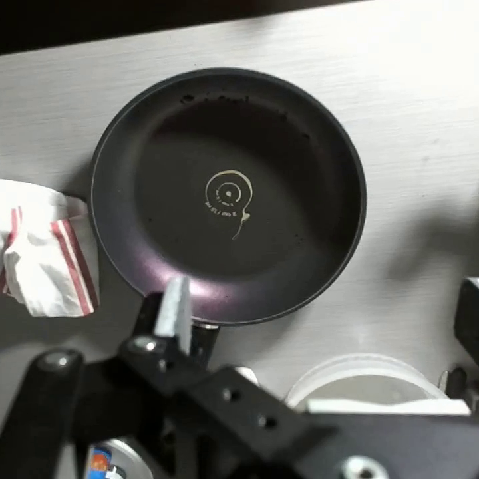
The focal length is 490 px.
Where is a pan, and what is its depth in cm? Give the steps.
Pixel: (227, 180)
Opposite edges: (143, 91), (310, 300)
Size in pixels = √((310 − 143)² + (300 − 91)²) = 268 px
Actual size ≈ 30.0 cm
Distance = focal length × actual size ÷ size in pixels = 490 × 30.0 ÷ 268 = 54.9 cm
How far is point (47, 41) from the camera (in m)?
0.580
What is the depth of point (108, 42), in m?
0.528
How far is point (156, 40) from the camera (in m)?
0.524
